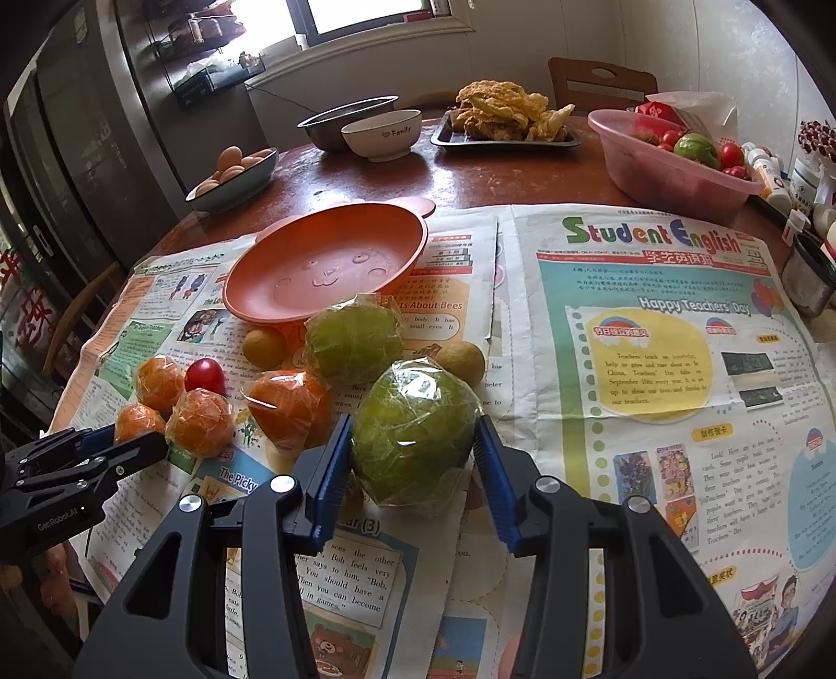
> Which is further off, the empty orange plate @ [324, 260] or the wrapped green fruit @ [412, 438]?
Of the empty orange plate @ [324, 260] and the wrapped green fruit @ [412, 438], the one farther from the camera is the empty orange plate.
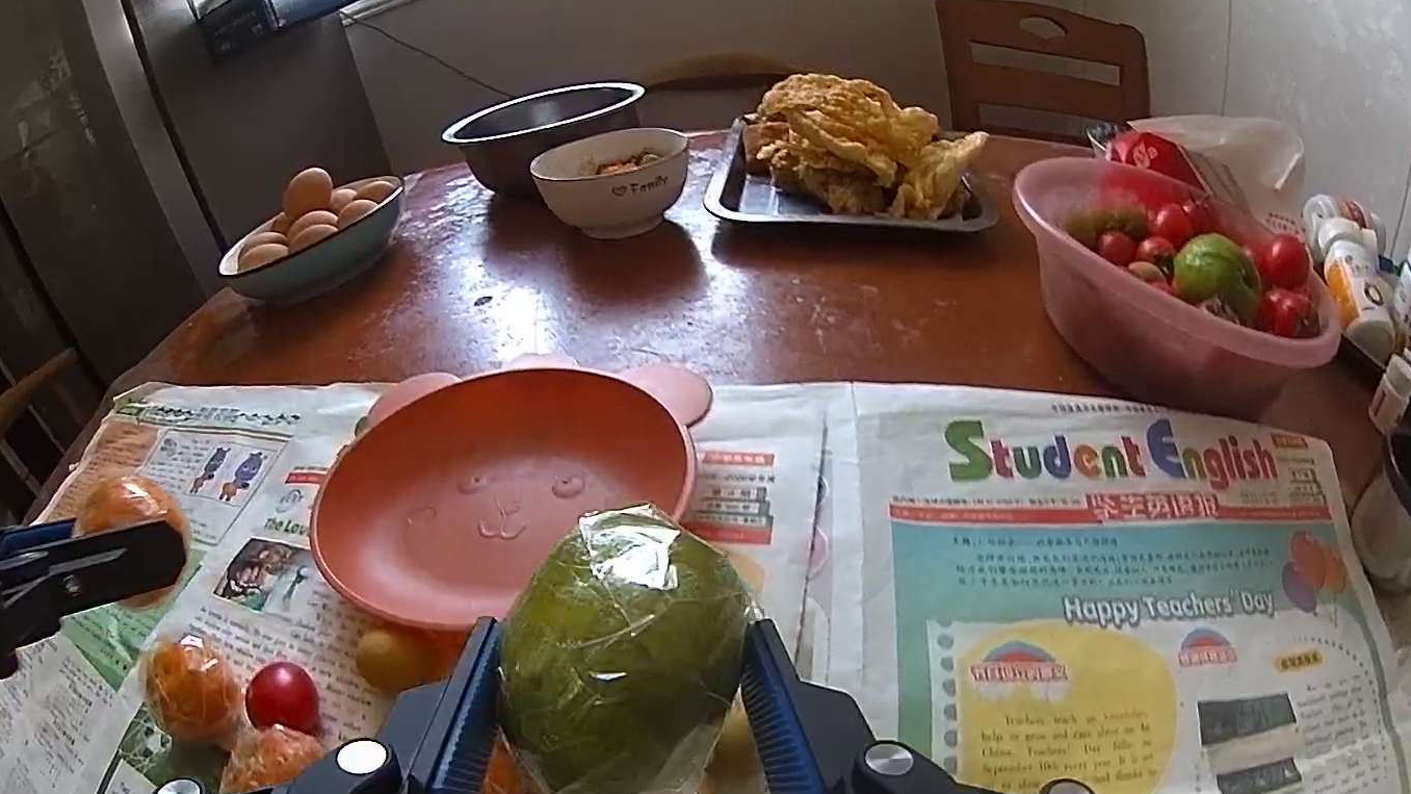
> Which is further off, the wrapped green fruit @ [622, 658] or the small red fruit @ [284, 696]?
Of the wrapped green fruit @ [622, 658] and the small red fruit @ [284, 696], the one farther from the camera is the small red fruit.
